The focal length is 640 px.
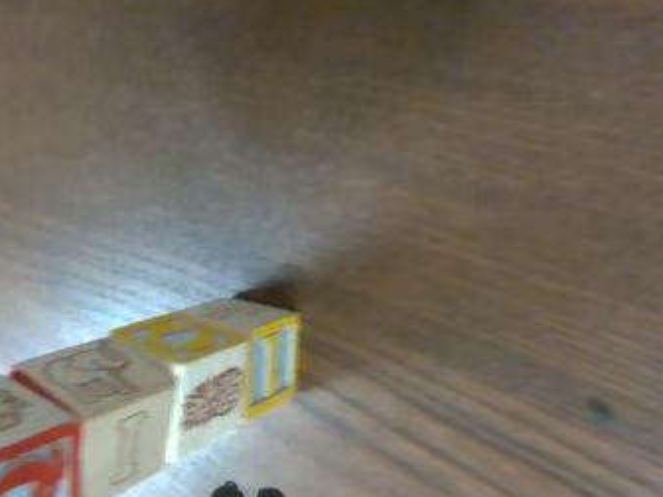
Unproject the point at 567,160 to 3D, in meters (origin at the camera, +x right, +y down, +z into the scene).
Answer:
(0.058, -0.022, 0.170)

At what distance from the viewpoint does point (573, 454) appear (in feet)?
0.58

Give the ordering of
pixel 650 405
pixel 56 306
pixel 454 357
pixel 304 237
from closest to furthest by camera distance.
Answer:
pixel 650 405 → pixel 454 357 → pixel 304 237 → pixel 56 306

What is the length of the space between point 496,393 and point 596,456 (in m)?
0.03

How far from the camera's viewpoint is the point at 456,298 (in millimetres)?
188

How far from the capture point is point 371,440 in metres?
0.21

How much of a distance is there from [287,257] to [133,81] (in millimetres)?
94

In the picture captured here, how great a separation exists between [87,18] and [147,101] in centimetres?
4.6

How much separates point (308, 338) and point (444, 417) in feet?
0.17

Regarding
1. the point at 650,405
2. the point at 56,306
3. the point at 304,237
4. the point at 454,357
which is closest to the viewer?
the point at 650,405

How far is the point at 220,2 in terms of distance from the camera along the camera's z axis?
0.710ft

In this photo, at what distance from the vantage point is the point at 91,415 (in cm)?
13.9

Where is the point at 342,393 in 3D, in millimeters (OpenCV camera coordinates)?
(3, 48, 210)

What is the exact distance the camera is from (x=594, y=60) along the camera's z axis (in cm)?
16.5

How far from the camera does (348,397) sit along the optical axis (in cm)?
20.9

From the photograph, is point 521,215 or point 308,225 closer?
point 521,215

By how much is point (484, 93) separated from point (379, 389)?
9.2 centimetres

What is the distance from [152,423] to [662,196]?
5.29 inches

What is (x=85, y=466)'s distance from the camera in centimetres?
14.0

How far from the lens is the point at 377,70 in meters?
0.19

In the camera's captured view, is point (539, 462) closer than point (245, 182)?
Yes

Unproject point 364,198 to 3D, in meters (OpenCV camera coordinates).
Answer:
(0.009, -0.015, 0.199)
